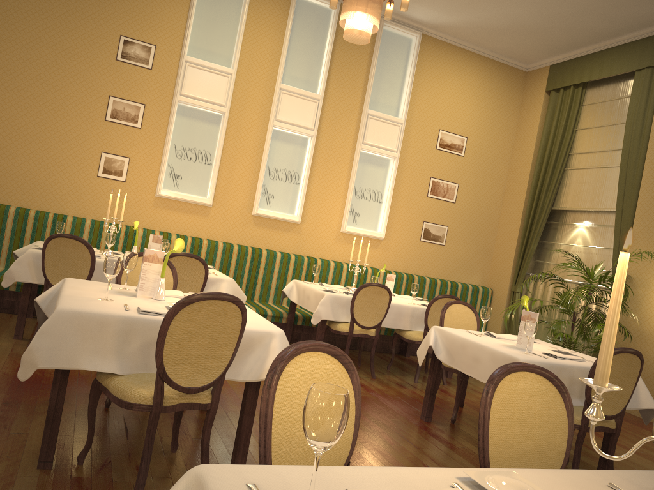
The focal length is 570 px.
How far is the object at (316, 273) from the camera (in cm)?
652.2
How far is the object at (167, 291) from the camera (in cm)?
349.0
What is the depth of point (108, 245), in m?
5.01
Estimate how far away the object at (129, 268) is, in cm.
341.9
